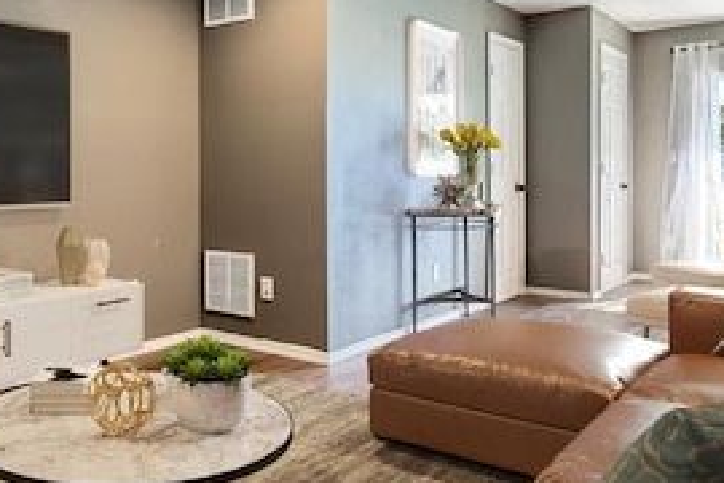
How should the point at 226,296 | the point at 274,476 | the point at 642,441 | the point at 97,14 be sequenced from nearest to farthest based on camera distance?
the point at 642,441
the point at 274,476
the point at 97,14
the point at 226,296

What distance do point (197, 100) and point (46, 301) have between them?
1756 millimetres

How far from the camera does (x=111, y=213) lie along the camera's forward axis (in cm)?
373

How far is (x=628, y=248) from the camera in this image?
747 cm

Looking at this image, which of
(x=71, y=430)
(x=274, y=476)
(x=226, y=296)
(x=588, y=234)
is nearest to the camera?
(x=71, y=430)

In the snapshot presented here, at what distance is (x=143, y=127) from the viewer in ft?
12.8

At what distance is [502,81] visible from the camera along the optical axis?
608 cm

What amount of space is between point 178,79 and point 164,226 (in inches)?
35.0

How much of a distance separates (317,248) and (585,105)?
10.7 ft

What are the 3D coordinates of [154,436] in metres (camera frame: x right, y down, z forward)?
(-0.55, 0.50, 1.84)

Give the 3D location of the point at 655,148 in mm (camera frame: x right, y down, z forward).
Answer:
(2540, -892, 7408)

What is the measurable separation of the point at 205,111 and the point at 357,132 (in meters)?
0.93

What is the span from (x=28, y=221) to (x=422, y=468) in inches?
82.4

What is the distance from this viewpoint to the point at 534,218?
21.7ft

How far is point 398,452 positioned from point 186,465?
124 cm

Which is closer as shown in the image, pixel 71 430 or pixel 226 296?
pixel 71 430

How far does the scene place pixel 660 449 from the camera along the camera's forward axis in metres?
1.07

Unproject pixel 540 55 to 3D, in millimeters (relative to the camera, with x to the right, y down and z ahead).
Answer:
(1408, -1592, 6486)

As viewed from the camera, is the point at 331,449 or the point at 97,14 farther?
the point at 97,14

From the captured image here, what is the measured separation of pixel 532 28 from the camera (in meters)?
6.52

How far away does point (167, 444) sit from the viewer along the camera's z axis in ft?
5.91

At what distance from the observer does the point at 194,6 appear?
418 cm

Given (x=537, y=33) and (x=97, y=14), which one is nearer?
(x=97, y=14)
